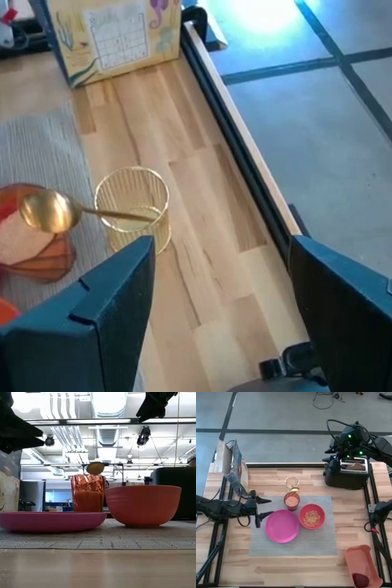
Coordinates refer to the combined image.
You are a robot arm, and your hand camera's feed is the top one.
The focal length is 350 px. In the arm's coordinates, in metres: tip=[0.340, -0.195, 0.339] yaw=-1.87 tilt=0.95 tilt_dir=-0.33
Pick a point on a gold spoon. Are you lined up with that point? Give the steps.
Gold spoon: at (64, 210)
Spot straight below the gripper: (190, 381)
Offset right in the picture: about -0.121 m
Offset up in the picture: about 0.119 m
Picture right, in the arm's axes = (cos(yaw), sin(yaw)) = (cos(-1.87), sin(-1.87)) = (-0.295, -0.956)
Picture up, in the arm's axes = (-sin(yaw), cos(yaw)) = (0.956, -0.295)
Move = offset right * picture right + offset up * picture up = -0.121 * (-0.295, -0.956) + 0.119 * (0.956, -0.295) = (0.149, 0.081) m
Goal = tip + move = (0.340, -0.195) + (0.149, 0.081) = (0.489, -0.114) m
Distance to move = sqrt(0.149^2 + 0.081^2) = 0.170 m
Lined up (within 0.02 m)? 0.170 >= 0.02, so no
